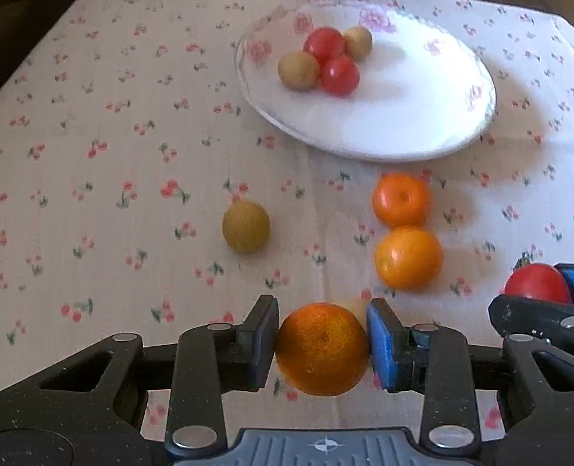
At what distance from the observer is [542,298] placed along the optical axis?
15.1 cm

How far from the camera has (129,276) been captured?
224mm

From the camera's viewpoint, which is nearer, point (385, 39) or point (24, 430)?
point (24, 430)

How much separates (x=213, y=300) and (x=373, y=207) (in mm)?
102

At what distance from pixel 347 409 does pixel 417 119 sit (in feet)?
0.659

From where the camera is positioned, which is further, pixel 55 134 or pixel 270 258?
pixel 55 134

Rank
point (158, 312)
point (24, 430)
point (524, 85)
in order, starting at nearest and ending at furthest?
point (24, 430)
point (158, 312)
point (524, 85)

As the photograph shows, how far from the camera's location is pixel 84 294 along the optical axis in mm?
216

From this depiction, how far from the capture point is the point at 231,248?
238mm

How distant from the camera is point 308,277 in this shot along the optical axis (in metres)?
0.231

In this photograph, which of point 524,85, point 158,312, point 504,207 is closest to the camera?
point 158,312

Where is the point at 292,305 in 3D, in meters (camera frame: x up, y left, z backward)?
(-0.037, -0.002, -0.222)

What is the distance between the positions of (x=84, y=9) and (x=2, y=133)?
18.9 cm

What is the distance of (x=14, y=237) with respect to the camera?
22.8 cm

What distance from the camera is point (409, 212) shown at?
0.764ft

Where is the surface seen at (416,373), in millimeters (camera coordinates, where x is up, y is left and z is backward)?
(-35, -31, -100)

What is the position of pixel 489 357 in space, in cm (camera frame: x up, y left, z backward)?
(-3.0, -4.7, -9.2)

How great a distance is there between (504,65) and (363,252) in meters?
0.251

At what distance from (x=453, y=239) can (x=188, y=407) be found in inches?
8.35

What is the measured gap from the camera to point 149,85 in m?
0.308

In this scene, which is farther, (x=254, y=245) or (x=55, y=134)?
(x=55, y=134)

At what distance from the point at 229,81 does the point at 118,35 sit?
13.2cm

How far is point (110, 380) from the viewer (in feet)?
0.257
